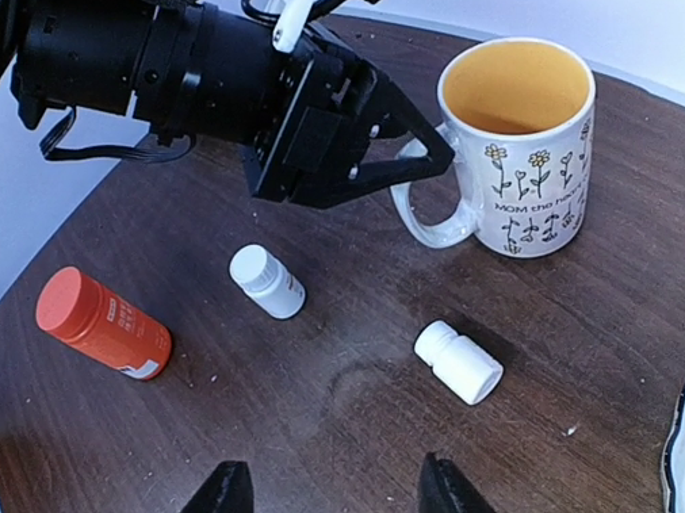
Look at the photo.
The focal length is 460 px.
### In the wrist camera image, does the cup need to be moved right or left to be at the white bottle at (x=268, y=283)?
Left.

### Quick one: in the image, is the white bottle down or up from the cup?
Down.

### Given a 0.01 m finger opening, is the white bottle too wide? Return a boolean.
True

